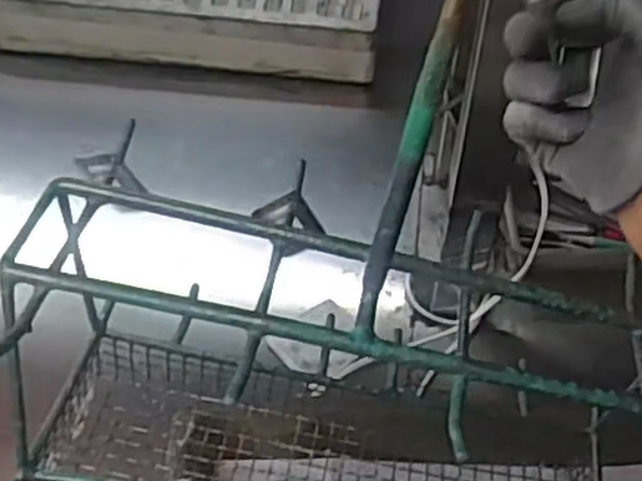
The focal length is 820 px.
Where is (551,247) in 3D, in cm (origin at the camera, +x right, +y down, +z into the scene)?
(26.8, 0.8, 92.7)

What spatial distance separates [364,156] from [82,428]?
2.128 feet

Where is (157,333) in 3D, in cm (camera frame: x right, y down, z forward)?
(-9.5, 5.6, 49.1)

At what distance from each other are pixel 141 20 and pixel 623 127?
2.735 feet

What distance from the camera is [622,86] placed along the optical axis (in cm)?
36.6

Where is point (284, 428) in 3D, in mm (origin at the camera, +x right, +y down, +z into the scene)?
(-22, 117, 501)

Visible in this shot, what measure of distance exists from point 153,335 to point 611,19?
302 millimetres

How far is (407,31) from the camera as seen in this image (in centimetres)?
122.2

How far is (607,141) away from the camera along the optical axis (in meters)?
0.376

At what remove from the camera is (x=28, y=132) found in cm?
108.4

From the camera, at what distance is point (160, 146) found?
106.0 centimetres

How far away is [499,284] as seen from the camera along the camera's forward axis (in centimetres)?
38.7

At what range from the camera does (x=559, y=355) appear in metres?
0.838

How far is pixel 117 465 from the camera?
0.465 m

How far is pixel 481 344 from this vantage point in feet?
2.922
